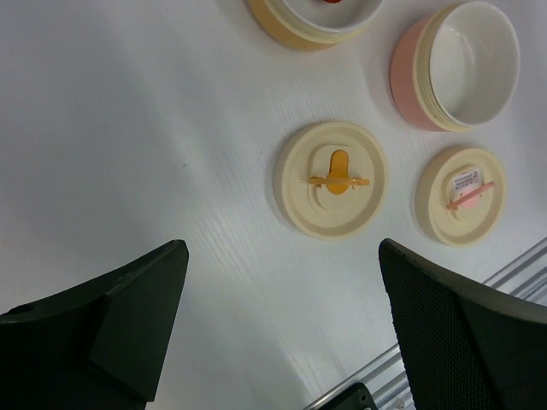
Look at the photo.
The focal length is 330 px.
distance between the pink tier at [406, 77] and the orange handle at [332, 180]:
0.122 metres.
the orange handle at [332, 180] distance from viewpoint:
0.291 metres.
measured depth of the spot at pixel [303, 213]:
0.318 metres.
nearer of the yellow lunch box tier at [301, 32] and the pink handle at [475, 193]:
The yellow lunch box tier.
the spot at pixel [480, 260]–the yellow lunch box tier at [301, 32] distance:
0.360 metres.
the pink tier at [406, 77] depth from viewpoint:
0.308 metres.
